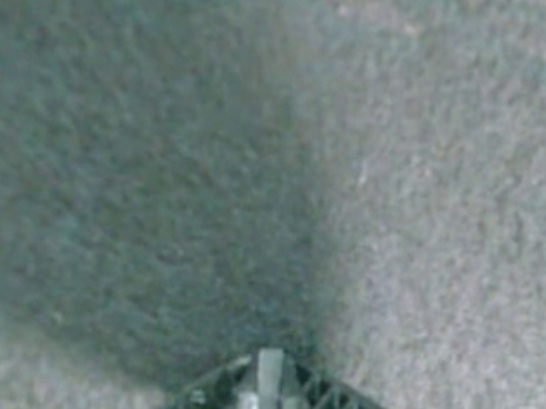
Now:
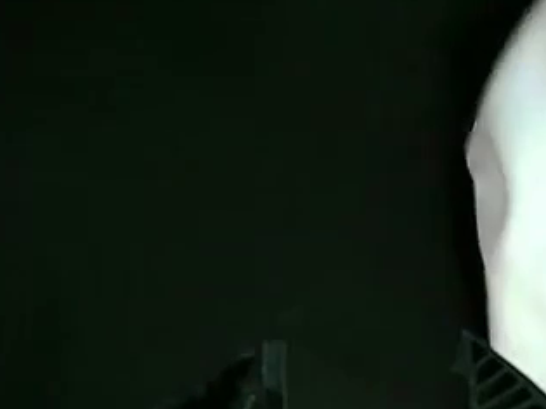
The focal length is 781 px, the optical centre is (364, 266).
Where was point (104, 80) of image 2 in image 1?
out of view
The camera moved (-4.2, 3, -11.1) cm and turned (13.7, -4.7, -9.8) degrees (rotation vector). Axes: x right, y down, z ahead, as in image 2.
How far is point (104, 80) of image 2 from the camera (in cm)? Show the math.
Same point in image 1: out of view, so can't triangulate
Estimated depth ≈ 28.1 cm
